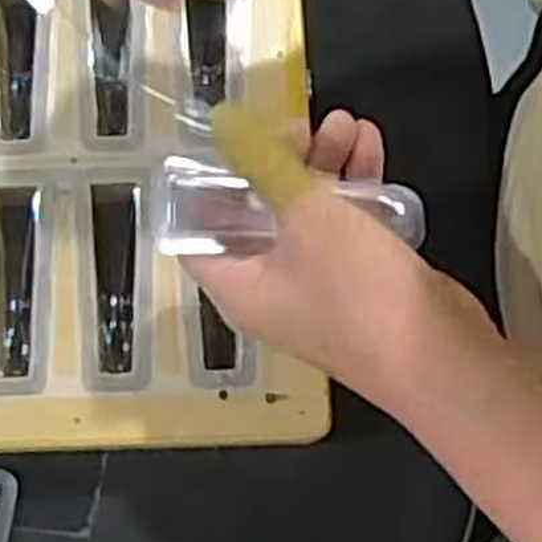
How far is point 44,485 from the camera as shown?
492 mm

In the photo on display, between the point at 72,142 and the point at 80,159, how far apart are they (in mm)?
10

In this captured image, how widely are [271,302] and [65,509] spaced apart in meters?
0.186

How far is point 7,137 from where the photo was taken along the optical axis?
0.488m

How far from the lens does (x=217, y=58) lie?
51.4cm

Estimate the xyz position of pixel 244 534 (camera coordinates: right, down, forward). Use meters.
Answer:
(-0.014, 0.129, 0.504)

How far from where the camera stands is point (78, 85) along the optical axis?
50.3 cm

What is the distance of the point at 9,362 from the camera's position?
470mm

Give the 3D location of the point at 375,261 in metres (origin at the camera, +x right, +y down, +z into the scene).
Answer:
(0.036, -0.003, 0.356)

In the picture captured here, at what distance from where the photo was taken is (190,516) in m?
0.501

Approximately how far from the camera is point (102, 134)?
49.7 centimetres

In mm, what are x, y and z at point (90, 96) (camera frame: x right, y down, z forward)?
(-91, -88, 503)

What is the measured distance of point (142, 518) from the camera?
498 millimetres

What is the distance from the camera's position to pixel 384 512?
1.671ft

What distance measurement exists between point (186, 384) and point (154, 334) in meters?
0.028
